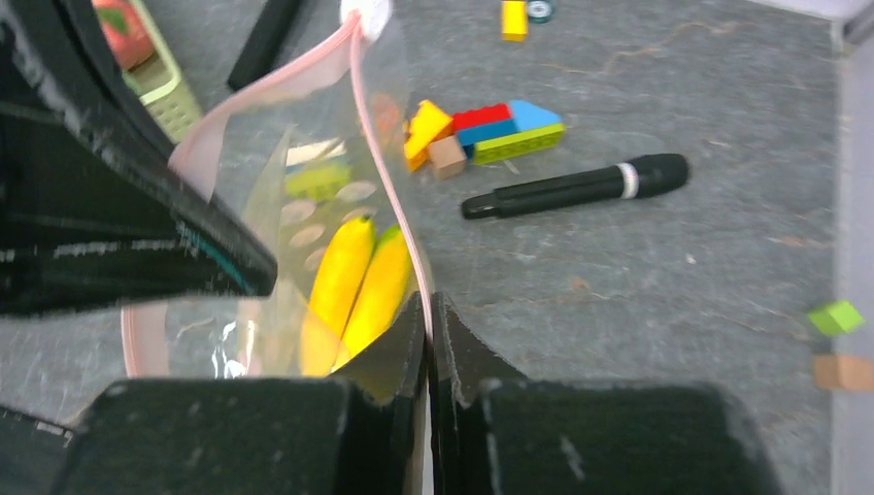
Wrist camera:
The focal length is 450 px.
Is the claim 'the bag at (x=210, y=344) is not on the left side of the photo' correct? -> No
If the camera pans steadily, which direction, right or left, makes the bag at (x=210, y=344) drop out of view soonest? -> Right
